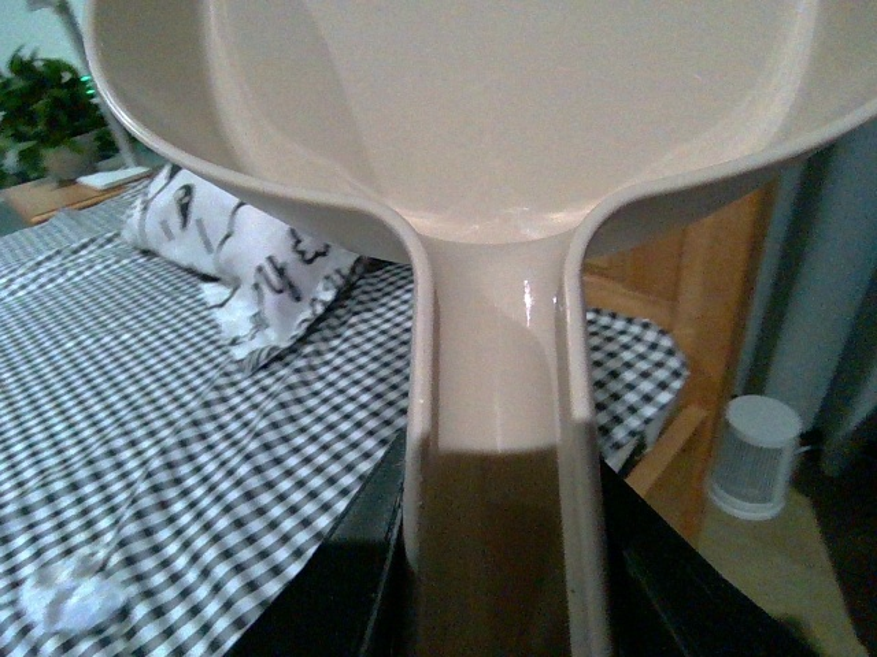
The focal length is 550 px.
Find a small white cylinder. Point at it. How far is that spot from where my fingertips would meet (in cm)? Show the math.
Where the fingertips would meet: at (485, 450), depth ~ 10.2 cm
Small white cylinder: at (758, 452), depth ~ 119.2 cm
Forward = object depth - fingertip depth = 119.2 - 10.2 = 109.0 cm
Right of the fingertips ~ 69.5 cm
Down from the fingertips ~ 23.6 cm
Distance = sqrt(forward**2 + right**2 + down**2) = sqrt(109.0**2 + 69.5**2 + 23.6**2) = 131.4 cm
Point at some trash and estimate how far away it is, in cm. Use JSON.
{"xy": [62, 600], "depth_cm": 40.6}
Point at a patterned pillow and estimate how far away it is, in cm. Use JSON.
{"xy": [226, 240], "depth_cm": 74.7}
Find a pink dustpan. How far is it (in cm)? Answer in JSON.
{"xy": [466, 110], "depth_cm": 17.0}
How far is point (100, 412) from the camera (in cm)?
62.6
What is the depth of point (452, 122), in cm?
17.1
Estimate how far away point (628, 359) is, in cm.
64.8
